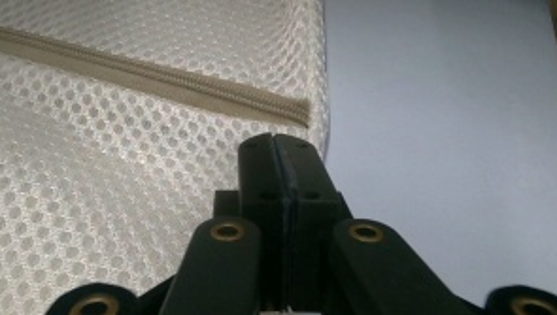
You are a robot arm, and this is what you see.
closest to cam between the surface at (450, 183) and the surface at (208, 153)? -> the surface at (208, 153)
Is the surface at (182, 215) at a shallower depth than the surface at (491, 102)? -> yes
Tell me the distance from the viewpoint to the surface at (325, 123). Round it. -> approx. 12 cm
